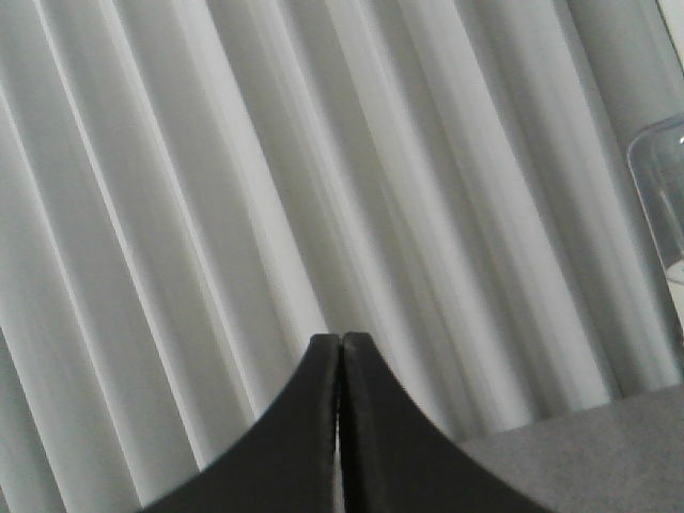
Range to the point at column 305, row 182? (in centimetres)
about 86.8 centimetres

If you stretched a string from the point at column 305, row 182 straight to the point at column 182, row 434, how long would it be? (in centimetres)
about 51.3 centimetres

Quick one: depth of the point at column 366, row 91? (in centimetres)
about 83.2 centimetres

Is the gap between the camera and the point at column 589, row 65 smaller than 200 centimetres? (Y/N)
Y

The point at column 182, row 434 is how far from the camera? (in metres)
about 0.973 metres

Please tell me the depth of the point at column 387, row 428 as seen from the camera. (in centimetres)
about 7.9 centimetres

